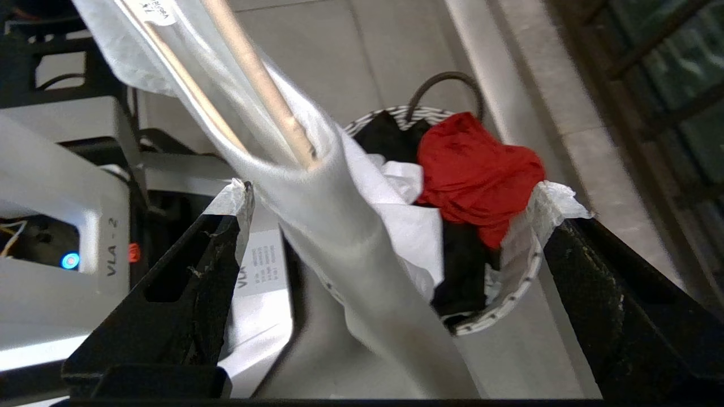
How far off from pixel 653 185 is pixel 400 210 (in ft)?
1.56

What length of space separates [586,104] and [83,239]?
826 mm

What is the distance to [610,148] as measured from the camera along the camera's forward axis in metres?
0.68

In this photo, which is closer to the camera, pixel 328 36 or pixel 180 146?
pixel 180 146

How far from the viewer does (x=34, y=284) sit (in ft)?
0.88

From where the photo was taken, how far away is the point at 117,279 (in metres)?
0.37

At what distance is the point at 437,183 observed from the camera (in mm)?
542

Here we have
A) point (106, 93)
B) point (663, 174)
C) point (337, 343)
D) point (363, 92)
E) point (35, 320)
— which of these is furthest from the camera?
point (363, 92)

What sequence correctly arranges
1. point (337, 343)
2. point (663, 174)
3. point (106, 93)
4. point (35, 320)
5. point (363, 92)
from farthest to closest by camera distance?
point (363, 92) > point (337, 343) > point (663, 174) > point (106, 93) > point (35, 320)

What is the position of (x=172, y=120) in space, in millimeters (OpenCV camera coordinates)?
(-494, -222, 944)

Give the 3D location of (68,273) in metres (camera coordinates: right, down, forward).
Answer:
(-0.249, 0.058, 0.307)

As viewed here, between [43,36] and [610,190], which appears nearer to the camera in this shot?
[43,36]

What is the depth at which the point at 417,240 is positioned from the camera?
47.5 centimetres

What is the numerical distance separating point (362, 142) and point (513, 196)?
0.810 ft

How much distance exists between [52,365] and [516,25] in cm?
91.8

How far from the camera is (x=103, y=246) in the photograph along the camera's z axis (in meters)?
0.36

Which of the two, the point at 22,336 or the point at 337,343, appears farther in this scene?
the point at 337,343

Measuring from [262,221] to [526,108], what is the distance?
596 millimetres

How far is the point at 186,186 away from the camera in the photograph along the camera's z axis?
2.061 ft

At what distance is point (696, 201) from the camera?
1.856ft

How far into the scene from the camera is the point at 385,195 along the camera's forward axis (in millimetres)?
469

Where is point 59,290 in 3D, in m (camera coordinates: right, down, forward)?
(-0.243, 0.068, 0.290)

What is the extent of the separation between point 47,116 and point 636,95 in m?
0.90
